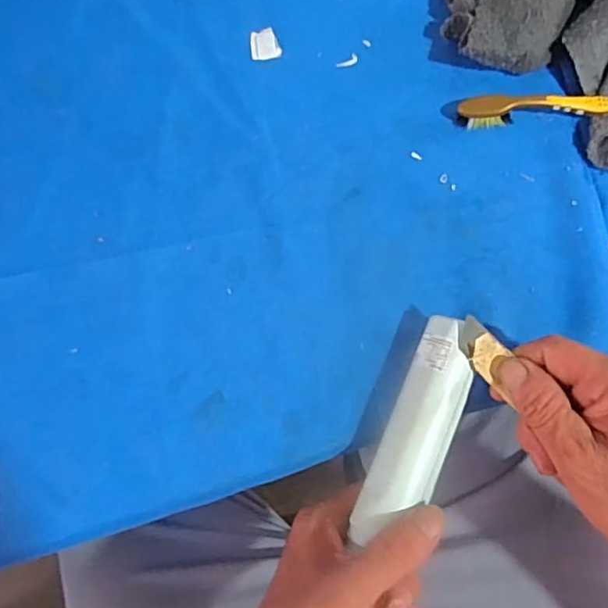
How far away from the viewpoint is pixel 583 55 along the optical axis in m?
0.346

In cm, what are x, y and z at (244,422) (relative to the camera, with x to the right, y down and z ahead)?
(-3.4, 6.8, 35.0)

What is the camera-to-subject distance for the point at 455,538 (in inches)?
16.52

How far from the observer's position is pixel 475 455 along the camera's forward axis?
431 millimetres

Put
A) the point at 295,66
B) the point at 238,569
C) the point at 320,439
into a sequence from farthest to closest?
1. the point at 238,569
2. the point at 295,66
3. the point at 320,439

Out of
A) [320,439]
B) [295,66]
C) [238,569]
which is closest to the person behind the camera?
[320,439]

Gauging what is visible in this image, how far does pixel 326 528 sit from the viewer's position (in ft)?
1.037

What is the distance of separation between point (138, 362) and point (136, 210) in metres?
0.094

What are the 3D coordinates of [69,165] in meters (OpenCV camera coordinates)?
(-0.144, -0.086, 0.374)

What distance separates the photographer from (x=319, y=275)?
359mm

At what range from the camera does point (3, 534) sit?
34.2 cm

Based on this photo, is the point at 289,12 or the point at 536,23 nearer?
the point at 536,23

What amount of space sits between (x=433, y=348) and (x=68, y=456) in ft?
0.702

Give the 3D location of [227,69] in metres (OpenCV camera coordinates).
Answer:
(-0.049, -0.153, 0.383)

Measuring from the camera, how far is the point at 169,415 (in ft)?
1.152

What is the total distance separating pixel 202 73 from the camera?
0.384 metres

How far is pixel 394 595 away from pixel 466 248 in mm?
196

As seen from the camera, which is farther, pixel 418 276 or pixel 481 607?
pixel 481 607

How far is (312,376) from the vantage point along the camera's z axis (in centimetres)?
35.1

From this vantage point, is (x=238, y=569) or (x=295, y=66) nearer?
(x=295, y=66)

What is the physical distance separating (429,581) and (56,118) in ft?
1.275

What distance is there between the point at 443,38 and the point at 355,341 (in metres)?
0.205

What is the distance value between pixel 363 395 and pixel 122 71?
25.8 centimetres
